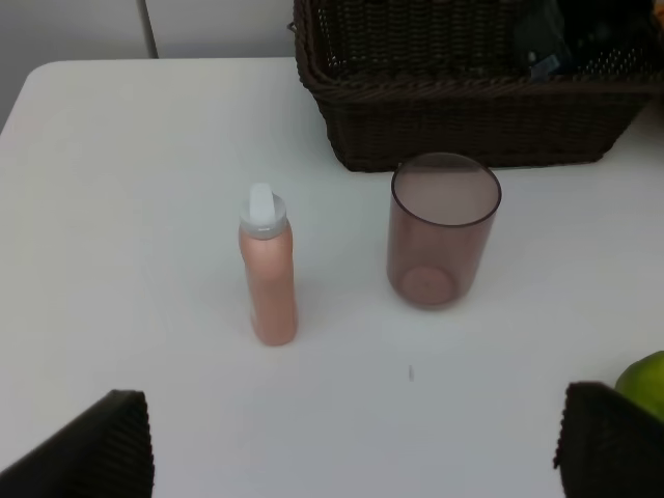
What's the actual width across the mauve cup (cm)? 6.3 centimeters wide.
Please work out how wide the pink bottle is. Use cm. Around 2.9 centimeters, I'd say.
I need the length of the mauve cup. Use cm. 10.7 centimeters, roughly.
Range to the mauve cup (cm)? The mauve cup sits about 43.9 centimeters away.
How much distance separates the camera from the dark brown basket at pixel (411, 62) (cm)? The depth is 64.2 centimeters.
